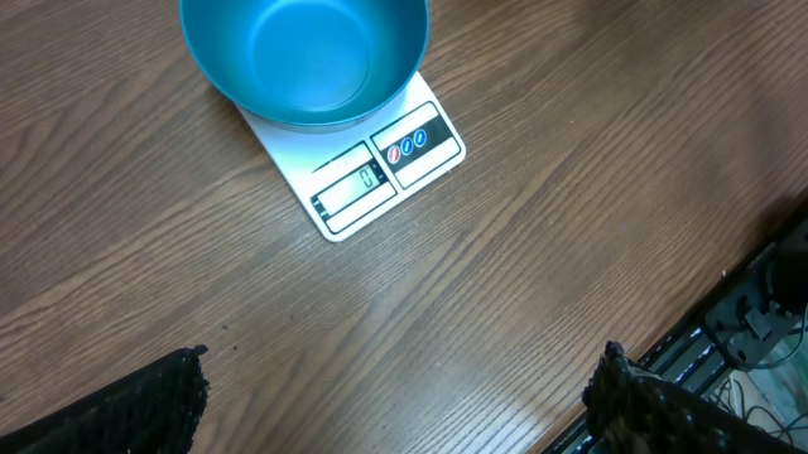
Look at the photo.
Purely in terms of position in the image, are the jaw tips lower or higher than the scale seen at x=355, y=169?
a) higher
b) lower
b

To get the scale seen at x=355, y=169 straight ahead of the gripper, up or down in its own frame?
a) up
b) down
b

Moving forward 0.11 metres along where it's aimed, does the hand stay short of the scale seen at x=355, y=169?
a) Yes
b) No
a

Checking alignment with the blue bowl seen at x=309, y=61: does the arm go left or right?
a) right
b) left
b

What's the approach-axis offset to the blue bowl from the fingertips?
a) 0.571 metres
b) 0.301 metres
b

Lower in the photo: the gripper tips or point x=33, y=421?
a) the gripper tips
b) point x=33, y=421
b

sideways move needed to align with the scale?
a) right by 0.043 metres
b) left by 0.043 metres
b

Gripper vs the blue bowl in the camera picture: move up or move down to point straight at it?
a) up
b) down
a

